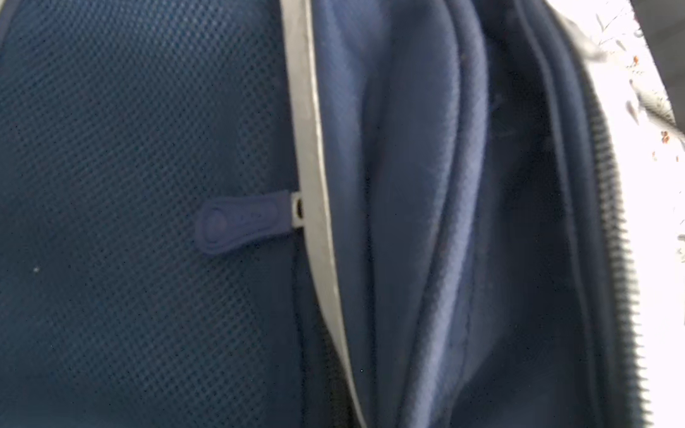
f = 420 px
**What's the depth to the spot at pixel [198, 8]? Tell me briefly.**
Close to 4.5 in.

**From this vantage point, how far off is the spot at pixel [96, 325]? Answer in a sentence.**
Its depth is about 4.9 in.

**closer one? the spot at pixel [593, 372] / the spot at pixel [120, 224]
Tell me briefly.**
Should be the spot at pixel [593, 372].

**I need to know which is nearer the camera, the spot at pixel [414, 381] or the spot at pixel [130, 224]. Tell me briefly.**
Going with the spot at pixel [414, 381].

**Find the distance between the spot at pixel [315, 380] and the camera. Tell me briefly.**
Approximately 4.1 in.

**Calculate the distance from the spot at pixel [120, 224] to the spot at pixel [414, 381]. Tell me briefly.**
~3.6 in

